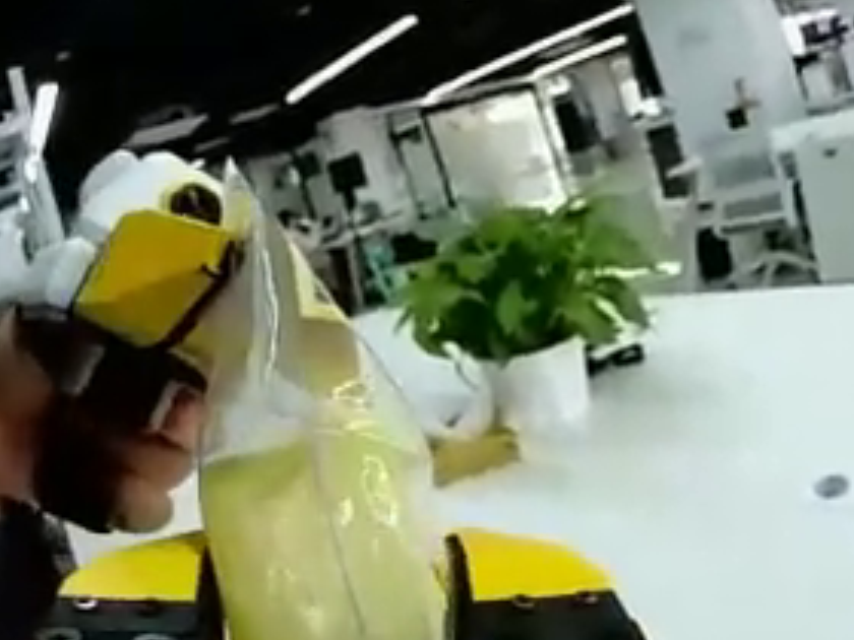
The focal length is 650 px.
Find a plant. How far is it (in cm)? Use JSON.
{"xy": [529, 281], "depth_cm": 78.8}
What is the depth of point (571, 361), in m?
0.830
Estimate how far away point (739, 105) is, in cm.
437.8
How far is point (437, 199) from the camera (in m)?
5.359
